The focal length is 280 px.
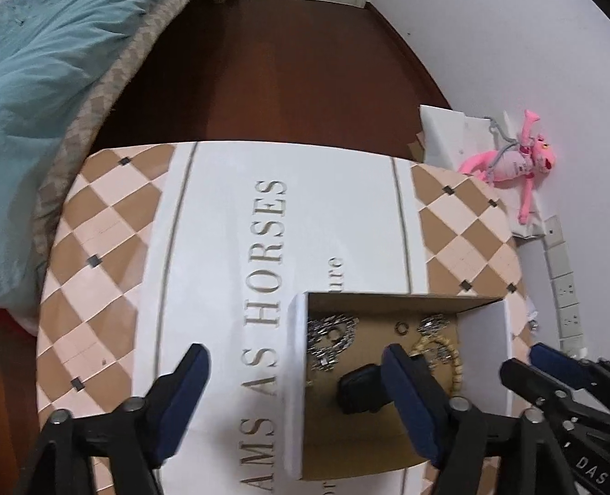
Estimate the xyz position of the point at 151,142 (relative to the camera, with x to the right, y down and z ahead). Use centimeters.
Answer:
(-51.8, -37.1, 81.3)

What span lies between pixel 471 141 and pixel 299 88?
0.678 metres

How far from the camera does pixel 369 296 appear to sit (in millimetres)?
183

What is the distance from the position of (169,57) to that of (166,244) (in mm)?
1311

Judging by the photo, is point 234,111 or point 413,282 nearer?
point 413,282

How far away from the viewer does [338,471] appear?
136 mm

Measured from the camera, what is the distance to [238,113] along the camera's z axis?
35.70 inches

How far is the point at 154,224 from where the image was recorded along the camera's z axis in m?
0.243

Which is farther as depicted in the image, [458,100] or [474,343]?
[458,100]

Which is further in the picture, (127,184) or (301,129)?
(301,129)

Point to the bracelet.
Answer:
(456, 367)

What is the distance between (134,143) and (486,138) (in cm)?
118.8

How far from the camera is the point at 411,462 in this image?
138 millimetres

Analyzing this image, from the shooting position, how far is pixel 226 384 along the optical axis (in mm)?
202

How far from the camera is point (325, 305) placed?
0.679 ft

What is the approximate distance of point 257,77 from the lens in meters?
1.006

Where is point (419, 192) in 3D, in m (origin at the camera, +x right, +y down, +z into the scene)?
(0.133, -0.066, 0.307)

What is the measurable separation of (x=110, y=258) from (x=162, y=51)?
1.406 metres
